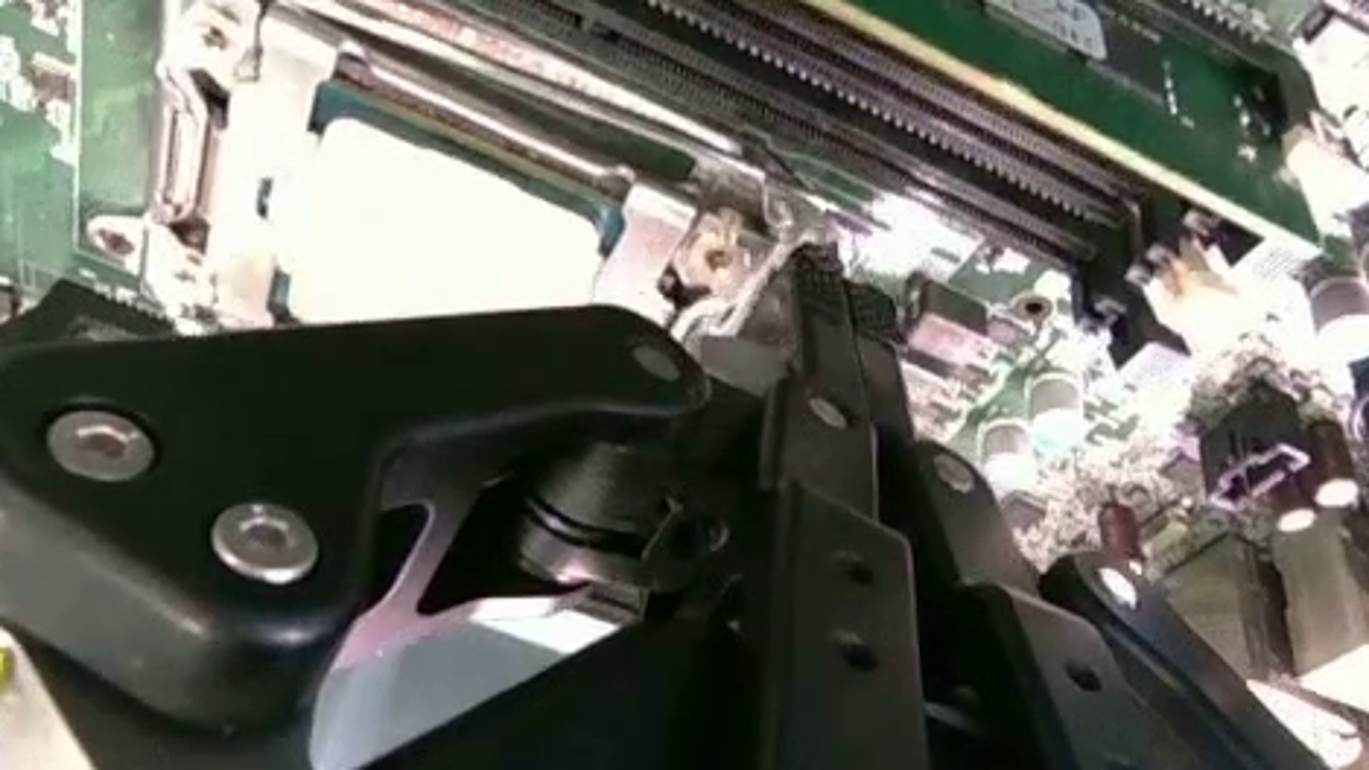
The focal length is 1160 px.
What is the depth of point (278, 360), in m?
0.088
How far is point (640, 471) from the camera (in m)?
0.110
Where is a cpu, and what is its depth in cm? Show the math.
Location: (430, 223)
Endpoints: (287, 218), (594, 218)
Size in pixels = 594 − 287 = 307 px
True size ≈ 4.4 cm
Depth = focal length × true size ÷ size in pixels = 1160 × 4.4 ÷ 307 = 16.6 cm
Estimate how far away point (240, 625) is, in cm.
6.7
